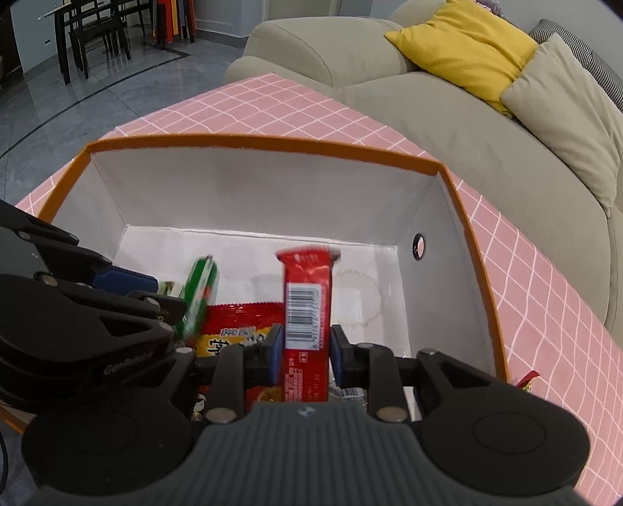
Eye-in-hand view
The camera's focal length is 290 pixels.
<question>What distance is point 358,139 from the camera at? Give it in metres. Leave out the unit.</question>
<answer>0.392</answer>
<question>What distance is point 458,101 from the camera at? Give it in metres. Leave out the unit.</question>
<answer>0.550</answer>
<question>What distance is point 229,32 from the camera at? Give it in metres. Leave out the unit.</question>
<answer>1.599</answer>
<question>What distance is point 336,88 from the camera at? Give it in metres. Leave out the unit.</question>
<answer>0.528</answer>
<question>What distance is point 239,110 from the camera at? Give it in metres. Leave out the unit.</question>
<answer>0.405</answer>
